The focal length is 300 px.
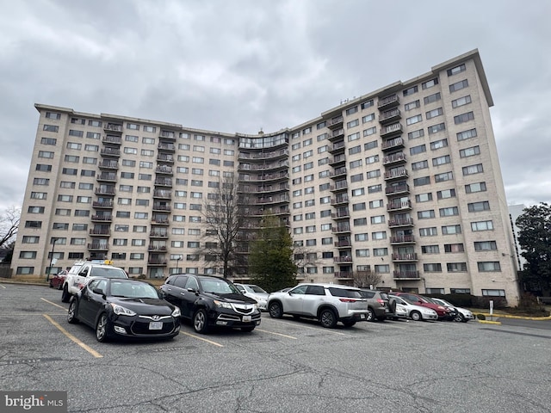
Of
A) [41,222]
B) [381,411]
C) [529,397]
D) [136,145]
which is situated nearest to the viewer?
[381,411]

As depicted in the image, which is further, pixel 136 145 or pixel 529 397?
pixel 136 145

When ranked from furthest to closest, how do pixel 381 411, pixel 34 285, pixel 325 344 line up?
pixel 34 285 → pixel 325 344 → pixel 381 411

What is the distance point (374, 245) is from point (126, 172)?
46975mm

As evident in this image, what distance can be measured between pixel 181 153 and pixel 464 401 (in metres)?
63.3

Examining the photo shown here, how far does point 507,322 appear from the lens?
881 inches

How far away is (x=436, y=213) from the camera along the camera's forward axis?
135 ft

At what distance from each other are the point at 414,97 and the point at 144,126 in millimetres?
49981

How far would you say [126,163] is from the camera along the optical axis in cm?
5719

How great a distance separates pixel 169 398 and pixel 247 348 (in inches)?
129

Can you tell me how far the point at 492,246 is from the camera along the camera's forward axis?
35875mm

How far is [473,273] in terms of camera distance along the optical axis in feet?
119

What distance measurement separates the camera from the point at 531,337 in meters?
12.3

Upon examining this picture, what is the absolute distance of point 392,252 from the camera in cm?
4344

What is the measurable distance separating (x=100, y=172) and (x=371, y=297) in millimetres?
56366

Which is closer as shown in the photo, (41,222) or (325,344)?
(325,344)

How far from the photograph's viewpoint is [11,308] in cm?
1088

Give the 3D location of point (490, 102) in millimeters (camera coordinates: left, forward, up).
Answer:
(-35264, 48750, 17032)

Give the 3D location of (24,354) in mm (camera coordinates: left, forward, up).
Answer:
(4559, 5395, -2698)

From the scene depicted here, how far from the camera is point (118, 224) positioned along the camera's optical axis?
53.8 meters

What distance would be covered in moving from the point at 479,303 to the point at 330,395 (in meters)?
38.1

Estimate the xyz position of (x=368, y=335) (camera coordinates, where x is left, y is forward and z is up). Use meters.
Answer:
(-3.15, 10.02, -4.37)

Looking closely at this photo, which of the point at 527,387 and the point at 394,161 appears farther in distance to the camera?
the point at 394,161
